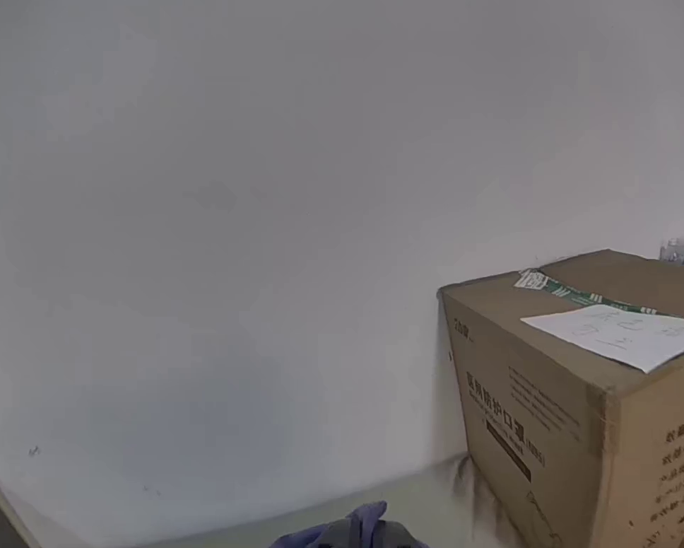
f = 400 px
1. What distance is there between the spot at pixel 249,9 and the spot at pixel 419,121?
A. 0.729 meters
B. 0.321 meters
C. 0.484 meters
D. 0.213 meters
C
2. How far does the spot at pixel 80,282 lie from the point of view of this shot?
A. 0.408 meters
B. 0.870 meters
B
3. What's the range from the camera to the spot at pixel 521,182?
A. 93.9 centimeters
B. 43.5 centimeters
A
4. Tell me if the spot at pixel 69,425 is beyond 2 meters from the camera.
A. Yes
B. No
B
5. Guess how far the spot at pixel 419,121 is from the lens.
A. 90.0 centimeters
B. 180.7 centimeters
A
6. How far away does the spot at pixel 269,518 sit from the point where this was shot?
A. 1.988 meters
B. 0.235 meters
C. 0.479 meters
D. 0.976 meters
D
